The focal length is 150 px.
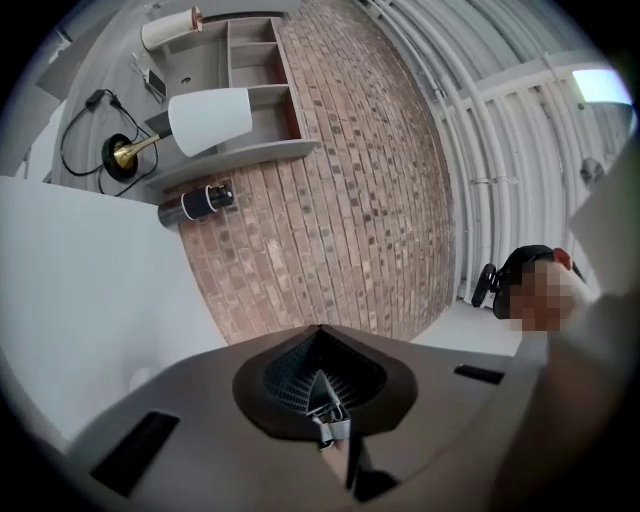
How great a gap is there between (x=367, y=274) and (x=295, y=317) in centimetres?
41.1

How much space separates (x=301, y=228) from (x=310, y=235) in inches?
1.87

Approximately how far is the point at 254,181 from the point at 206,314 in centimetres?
55.2

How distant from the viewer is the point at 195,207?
369mm

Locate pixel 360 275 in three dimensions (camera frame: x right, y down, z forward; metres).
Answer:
(0.208, 0.108, 0.735)

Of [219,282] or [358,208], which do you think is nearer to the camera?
[219,282]

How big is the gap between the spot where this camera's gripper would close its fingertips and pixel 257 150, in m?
0.521

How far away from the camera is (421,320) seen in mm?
1027

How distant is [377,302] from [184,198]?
97.2 cm

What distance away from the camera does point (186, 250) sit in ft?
1.533

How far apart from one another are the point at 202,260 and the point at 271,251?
27.3 centimetres

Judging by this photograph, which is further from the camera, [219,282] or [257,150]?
[219,282]

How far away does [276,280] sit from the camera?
1.973ft

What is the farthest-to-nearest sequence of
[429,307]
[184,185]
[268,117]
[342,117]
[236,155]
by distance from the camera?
[429,307] > [342,117] > [268,117] > [184,185] > [236,155]

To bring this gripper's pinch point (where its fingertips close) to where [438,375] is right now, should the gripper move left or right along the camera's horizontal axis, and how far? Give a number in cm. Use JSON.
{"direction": "right", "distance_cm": 3.8}

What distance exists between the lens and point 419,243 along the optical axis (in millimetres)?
867

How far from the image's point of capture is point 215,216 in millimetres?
492

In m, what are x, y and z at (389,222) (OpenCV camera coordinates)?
(0.376, -0.168, 0.754)

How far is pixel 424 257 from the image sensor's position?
90.6cm

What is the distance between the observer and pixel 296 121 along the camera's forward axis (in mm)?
419

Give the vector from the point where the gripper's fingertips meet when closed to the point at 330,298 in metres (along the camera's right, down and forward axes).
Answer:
(0.047, 0.158, 0.587)

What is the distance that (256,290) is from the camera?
0.579 m

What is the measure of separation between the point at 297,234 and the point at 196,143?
0.445 m

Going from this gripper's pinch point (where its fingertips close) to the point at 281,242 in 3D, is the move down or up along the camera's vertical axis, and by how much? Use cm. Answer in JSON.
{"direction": "up", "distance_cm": 9.9}

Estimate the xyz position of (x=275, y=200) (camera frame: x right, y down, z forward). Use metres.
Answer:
(-0.168, -0.208, 0.556)

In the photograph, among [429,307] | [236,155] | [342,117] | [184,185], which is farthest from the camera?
[429,307]

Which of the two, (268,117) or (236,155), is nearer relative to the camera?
(236,155)
